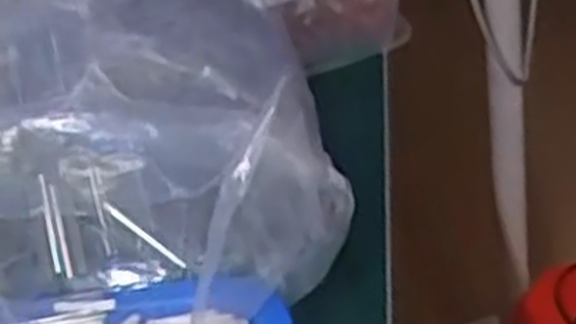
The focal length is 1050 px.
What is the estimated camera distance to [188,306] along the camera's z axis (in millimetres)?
499

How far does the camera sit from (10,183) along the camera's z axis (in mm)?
486

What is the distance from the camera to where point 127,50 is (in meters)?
0.54

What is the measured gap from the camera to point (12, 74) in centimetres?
57.5

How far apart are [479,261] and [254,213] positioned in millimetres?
1364

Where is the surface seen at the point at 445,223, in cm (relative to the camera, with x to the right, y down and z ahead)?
(26.0, 10.1, 172.1)

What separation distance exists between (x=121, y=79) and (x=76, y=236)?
0.08 meters

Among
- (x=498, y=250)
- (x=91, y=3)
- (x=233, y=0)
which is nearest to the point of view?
(x=91, y=3)

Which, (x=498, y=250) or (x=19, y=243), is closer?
(x=19, y=243)

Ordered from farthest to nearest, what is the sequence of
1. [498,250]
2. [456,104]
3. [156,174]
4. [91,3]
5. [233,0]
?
[498,250] > [456,104] > [233,0] > [91,3] > [156,174]

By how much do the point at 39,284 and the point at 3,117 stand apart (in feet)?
0.27

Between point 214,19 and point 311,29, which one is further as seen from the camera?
point 311,29

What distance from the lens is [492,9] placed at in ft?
3.33

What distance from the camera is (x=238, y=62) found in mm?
583

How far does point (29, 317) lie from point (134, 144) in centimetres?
9.3

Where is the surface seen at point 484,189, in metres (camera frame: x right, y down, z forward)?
(0.327, 0.045, 1.732)

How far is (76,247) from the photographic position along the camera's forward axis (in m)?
0.52

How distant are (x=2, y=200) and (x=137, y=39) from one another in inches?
4.41

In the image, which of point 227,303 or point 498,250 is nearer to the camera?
point 227,303

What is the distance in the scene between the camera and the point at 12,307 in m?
0.49

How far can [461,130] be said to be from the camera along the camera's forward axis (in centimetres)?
162.5

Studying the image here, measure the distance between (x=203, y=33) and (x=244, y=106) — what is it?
0.272ft

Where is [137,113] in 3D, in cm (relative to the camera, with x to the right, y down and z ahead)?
(-7.4, -2.4, 51.7)
